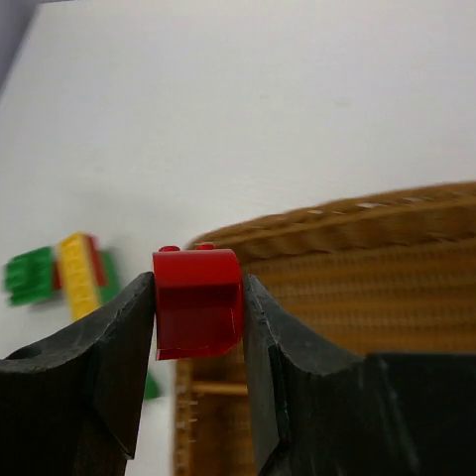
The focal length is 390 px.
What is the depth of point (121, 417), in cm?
9.4
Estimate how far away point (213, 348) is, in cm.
14.5
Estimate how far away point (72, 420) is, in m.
0.06
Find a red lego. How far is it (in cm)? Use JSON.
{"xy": [197, 300], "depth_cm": 14.2}
